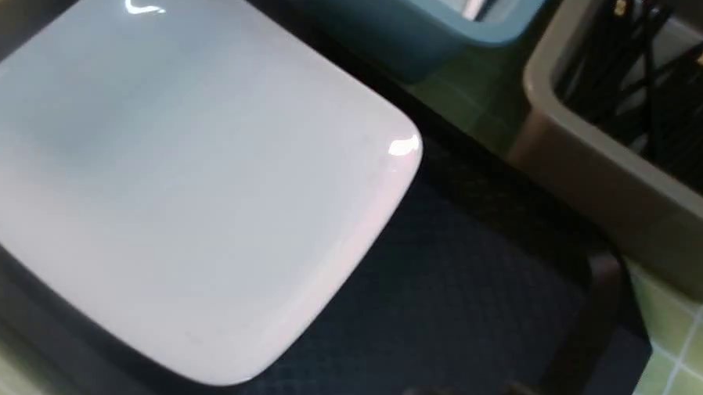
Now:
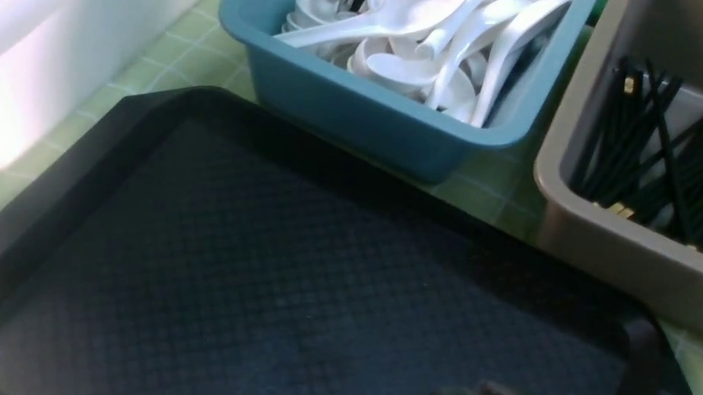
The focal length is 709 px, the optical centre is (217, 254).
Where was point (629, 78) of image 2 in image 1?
[621, 0]
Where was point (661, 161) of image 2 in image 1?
[641, 90]
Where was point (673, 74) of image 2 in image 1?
[665, 3]
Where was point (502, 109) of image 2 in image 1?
[495, 8]
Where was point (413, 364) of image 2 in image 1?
[369, 268]
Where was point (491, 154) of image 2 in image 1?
[473, 58]
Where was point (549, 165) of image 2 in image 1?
[541, 71]
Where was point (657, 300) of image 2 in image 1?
[620, 229]
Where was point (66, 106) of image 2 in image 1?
out of view
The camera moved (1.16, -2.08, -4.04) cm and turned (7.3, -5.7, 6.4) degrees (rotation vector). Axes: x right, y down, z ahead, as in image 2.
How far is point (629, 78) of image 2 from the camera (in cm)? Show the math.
Match in image 1: (621, 0)
Lens distortion: small
Without the rotation = (621, 0) rotated by (-7.3, 5.7, -6.4) degrees = (673, 38)
Shift in x = 673 − 629 = 44 px
Pixels from centre = 673 − 217 = 456 px
Depth = (focal length × move right − pixels from centre × move ahead) ÷ shift = (709 × 1.16 − 456 × (-4.04)) ÷ 44 = (822.44 − (-1842.24)) ÷ 44 = 2664.68 ÷ 44 = 60.6 cm
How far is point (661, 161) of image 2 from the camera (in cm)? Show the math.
Match in image 1: (641, 90)
Lens distortion: small
Without the rotation = (641, 90) rotated by (-7.3, 5.7, -6.4) degrees = (713, 124)
Shift in x = 713 − 661 = 52 px
Pixels from centre = 713 − 217 = 496 px
Depth = (focal length × move right − pixels from centre × move ahead) ÷ shift = (709 × 1.16 − 496 × (-4.04)) ÷ 52 = (822.44 − (-2003.84)) ÷ 52 = 2826.28 ÷ 52 = 54.4 cm
